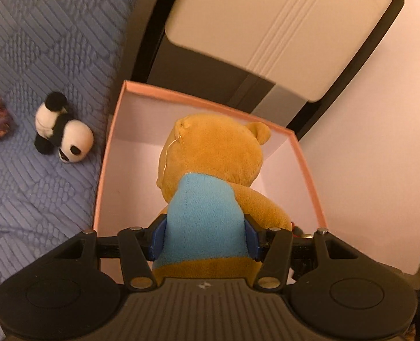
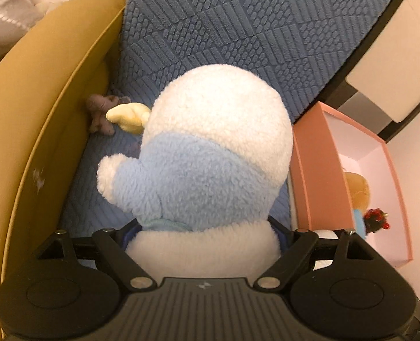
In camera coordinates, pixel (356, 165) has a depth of 558 millimeters.
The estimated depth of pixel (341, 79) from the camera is 345 millimeters.
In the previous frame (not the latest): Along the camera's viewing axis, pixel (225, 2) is 214 millimeters out.
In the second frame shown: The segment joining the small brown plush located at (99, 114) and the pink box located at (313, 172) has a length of 380 millimeters.
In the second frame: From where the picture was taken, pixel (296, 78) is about 340 millimeters away.
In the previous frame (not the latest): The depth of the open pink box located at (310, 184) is 352 millimeters.
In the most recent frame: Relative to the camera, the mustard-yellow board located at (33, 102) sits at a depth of 145 millimeters.
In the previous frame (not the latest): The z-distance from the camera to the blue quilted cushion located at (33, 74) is 209 millimeters.
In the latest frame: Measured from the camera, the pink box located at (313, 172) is 372 millimeters away.
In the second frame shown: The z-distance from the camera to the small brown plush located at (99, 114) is 291 millimeters.
